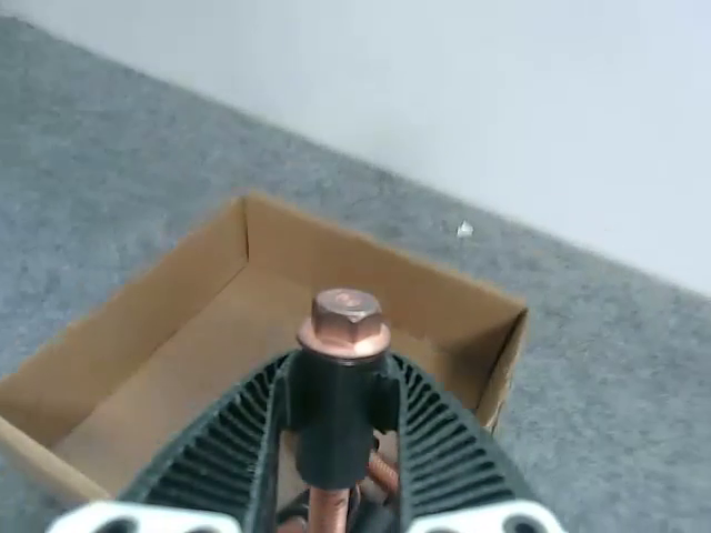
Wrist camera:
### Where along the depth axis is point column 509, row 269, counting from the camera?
31.2 cm.

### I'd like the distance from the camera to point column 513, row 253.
32.3 cm.

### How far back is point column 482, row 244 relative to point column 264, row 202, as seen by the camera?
7.2 cm.

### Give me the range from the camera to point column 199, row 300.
25.7 cm.

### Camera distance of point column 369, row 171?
37.3 cm.

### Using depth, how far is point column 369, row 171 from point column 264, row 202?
13.7 cm.

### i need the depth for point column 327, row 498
12.1 cm.

